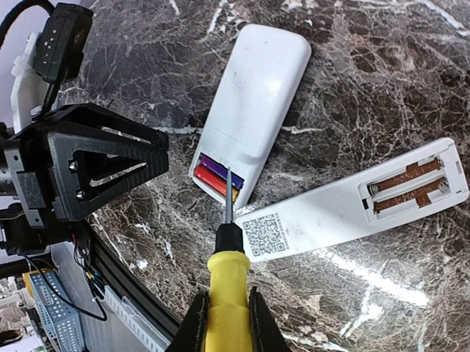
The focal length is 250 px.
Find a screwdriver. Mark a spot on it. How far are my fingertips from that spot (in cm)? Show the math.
Where the fingertips would meet: pixel (228, 303), depth ≈ 9.4 cm
Screwdriver: pixel (229, 334), depth ≈ 6.5 cm
Ahead = object depth − fingertip depth = 6.5 − 9.4 = -2.9 cm
Right of the fingertips ≈ 0.0 cm
Down from the fingertips ≈ -0.5 cm
Total distance = √(ahead² + right² + down²) = √((-2.9)² + 0.0² + (-0.5)²) = 2.9 cm
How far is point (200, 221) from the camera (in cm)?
22.2
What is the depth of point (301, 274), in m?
0.170
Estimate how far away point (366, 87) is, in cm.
13.3
